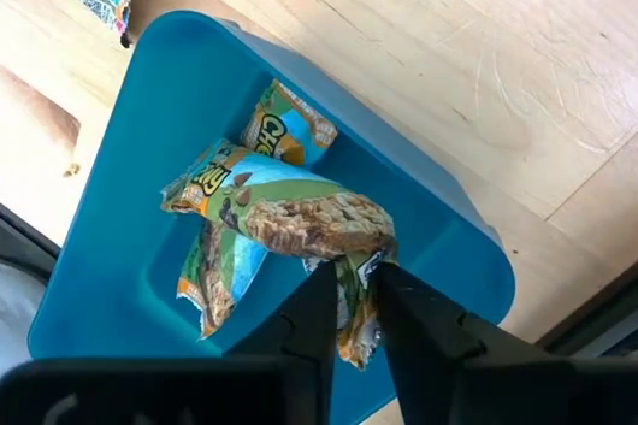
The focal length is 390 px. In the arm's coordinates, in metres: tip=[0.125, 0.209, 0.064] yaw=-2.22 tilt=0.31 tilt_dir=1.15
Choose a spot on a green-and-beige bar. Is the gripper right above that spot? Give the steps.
Green-and-beige bar: pixel (284, 214)
Spot straight below the gripper: (357, 276)
Error right in the picture ~ -0.024 m
Error up in the picture ~ 0.013 m
Picture right, in the arm's axes = (cos(yaw), sin(yaw)) = (cos(-2.22), sin(-2.22)) = (-0.605, -0.797)
Picture up, in the arm's axes = (-sin(yaw), cos(yaw)) = (0.797, -0.605)
Move = error right * picture right + error up * picture up = -0.024 * (-0.605, -0.797) + 0.013 * (0.797, -0.605) = (0.025, 0.011) m
New position = tip + move = (0.125, 0.209) + (0.025, 0.011) = (0.150, 0.220) m
Distance to move = sqrt(0.025**2 + 0.011**2) = 0.027 m
Lined up (within 0.02 m)? 0.027 >= 0.02, so no
